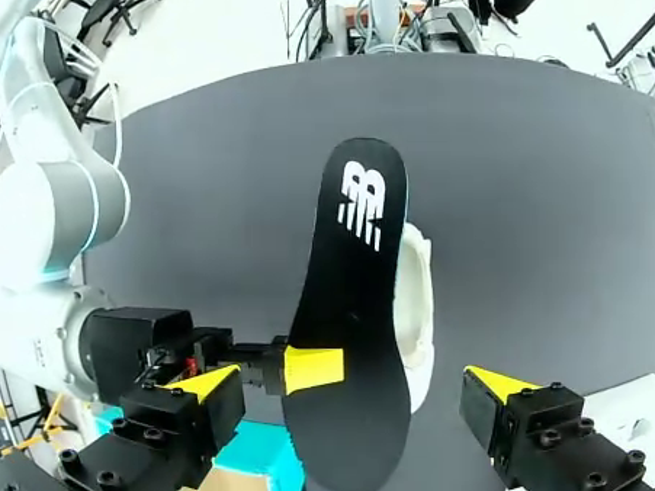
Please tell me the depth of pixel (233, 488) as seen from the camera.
about 48.7 centimetres
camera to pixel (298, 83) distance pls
about 53.0 centimetres
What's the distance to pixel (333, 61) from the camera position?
about 51.9 centimetres
